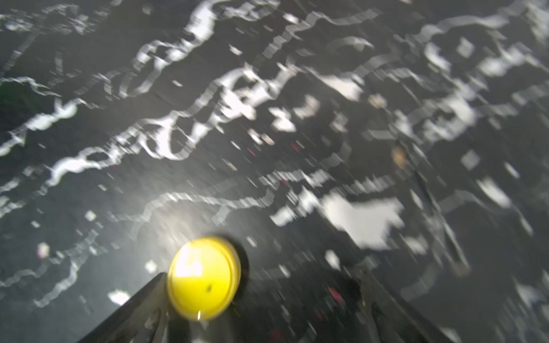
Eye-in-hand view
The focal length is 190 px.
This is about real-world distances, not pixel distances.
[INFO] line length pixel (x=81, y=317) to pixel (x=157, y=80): 11.3 cm
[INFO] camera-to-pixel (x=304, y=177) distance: 9.7 cm
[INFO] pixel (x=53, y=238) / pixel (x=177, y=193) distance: 6.2 cm
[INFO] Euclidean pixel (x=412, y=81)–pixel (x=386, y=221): 7.2 cm
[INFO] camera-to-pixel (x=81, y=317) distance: 8.7 cm
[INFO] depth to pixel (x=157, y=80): 10.7 cm
